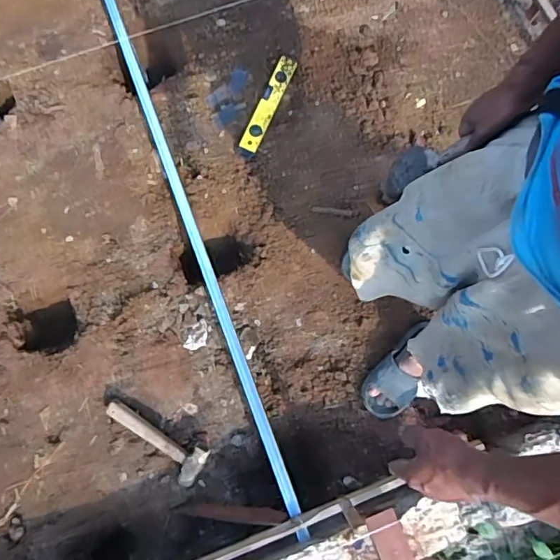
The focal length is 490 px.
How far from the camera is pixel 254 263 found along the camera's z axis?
1.262m

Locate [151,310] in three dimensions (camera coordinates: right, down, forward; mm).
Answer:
(-319, 75, 1227)

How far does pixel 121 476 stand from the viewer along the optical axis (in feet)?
3.788

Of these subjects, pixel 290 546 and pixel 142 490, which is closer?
pixel 290 546

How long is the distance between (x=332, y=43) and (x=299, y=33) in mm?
94

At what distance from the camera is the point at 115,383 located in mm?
1210

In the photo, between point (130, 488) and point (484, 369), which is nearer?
point (484, 369)

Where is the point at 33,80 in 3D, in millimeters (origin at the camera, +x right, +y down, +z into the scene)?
(-662, -537, 1323)

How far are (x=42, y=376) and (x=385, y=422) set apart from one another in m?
0.822

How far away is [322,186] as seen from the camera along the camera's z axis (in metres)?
1.281

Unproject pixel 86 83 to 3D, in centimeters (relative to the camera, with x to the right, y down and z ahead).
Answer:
(-52.7, -53.7, 134.0)

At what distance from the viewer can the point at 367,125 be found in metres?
1.294

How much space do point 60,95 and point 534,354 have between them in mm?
1311

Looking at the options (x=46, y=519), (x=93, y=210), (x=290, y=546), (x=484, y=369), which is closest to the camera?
(x=484, y=369)

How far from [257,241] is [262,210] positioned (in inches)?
3.21

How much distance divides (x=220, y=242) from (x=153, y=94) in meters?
0.438

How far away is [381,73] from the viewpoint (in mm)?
1319

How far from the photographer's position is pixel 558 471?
40.3 cm

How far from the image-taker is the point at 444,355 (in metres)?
0.777

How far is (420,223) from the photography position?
668 millimetres

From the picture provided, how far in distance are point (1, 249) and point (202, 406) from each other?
0.645m

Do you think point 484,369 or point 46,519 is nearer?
point 484,369

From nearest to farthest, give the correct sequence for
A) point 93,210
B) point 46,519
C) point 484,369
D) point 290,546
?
point 484,369 → point 290,546 → point 46,519 → point 93,210
